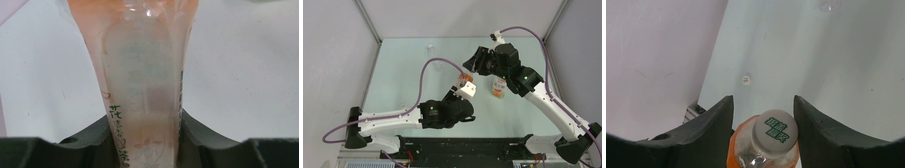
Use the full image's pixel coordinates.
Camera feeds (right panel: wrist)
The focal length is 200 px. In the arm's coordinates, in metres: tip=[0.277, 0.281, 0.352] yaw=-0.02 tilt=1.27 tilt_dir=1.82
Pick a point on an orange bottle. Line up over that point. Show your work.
Orange bottle: at (762, 165)
Going straight down, the gripper lands at: (872, 120)
Gap right in the image ~ -0.011 m
Gap up in the image ~ -0.047 m
Image right, in the arm's axes = (cos(yaw), sin(yaw)) = (cos(-0.02), sin(-0.02)) = (1.000, -0.020)
Image up, in the arm's axes = (-sin(yaw), cos(yaw)) = (0.020, 1.000)
Move = gap right * image right + gap up * image up = -0.011 * (1.000, -0.020) + (-0.047) * (0.020, 1.000) = (-0.012, -0.047) m
Target = tip + move = (0.277, 0.281) + (-0.012, -0.047) = (0.265, 0.234) m
Length of the move = sqrt((-0.012)**2 + (-0.047)**2) = 0.049 m
Lined up before the move (within 0.02 m)? 0.049 >= 0.02, so no
